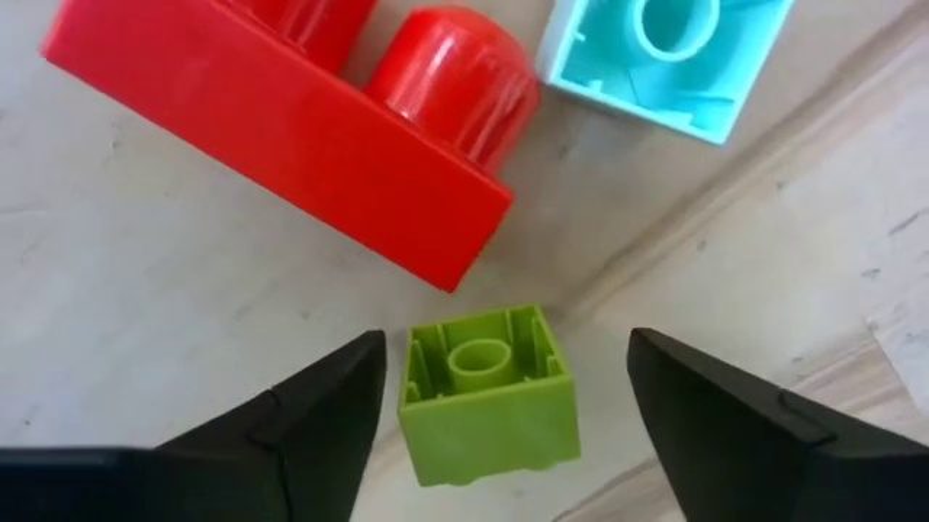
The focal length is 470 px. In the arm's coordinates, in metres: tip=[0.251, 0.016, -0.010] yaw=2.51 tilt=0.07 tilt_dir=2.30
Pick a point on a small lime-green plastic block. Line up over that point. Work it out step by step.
Small lime-green plastic block: at (486, 392)
Going straight down, the gripper lands at: (511, 346)
Gap right in the picture: about -0.008 m
Gap up in the picture: about 0.004 m
Picture right, in the arm's axes = (cos(yaw), sin(yaw)) = (cos(2.51), sin(2.51)) = (-0.807, 0.590)
Picture up, in the arm's axes = (-sin(yaw), cos(yaw)) = (-0.590, -0.807)
Move = gap right * picture right + gap up * picture up = -0.008 * (-0.807, 0.590) + 0.004 * (-0.590, -0.807) = (0.004, -0.008) m
New position = tip + move = (0.251, 0.016) + (0.004, -0.008) = (0.255, 0.008) m
Distance to move = sqrt(0.004^2 + (-0.008)^2) = 0.009 m
Lined up already (within 0.02 m)? 0.009 < 0.02, so yes
